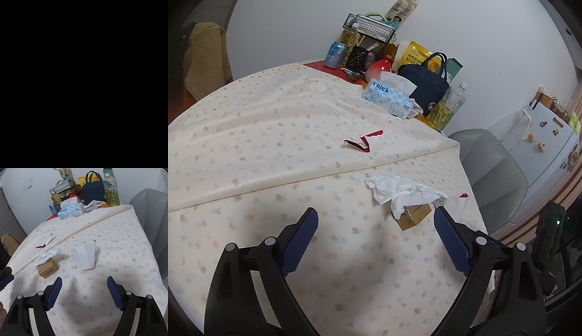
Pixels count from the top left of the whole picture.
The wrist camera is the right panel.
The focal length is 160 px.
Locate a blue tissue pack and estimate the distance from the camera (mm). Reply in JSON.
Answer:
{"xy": [388, 98], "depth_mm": 403}

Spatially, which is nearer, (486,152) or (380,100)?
(380,100)

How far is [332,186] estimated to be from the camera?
7.36 inches

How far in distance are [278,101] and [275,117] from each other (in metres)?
0.029

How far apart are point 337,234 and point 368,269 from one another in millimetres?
50

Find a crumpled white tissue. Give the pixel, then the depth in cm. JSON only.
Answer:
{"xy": [401, 189], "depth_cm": 19.4}

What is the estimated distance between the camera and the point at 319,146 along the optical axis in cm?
21.7

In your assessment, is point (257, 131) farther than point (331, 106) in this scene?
No

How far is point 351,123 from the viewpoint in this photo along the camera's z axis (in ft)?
0.998

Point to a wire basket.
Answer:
[372, 23]

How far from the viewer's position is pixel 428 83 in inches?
22.05

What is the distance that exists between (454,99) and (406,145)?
1.187 ft

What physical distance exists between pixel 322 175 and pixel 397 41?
3.017 ft

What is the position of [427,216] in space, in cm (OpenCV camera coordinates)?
(8.3, 8.0, 23.1)

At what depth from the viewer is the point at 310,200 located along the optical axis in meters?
0.160

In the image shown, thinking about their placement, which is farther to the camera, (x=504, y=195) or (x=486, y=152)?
(x=486, y=152)

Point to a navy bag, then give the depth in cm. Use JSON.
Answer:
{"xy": [429, 80], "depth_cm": 55.4}

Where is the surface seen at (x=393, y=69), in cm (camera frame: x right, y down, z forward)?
(9.7, -50.1, 72.0)

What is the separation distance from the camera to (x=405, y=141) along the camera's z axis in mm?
354

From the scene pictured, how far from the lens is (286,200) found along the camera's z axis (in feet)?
0.472

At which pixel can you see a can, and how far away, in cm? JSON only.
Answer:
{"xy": [334, 54], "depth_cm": 49.6}

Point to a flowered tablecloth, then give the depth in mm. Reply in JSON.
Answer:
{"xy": [259, 160], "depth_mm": 152}

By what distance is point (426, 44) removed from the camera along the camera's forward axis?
2.286 ft
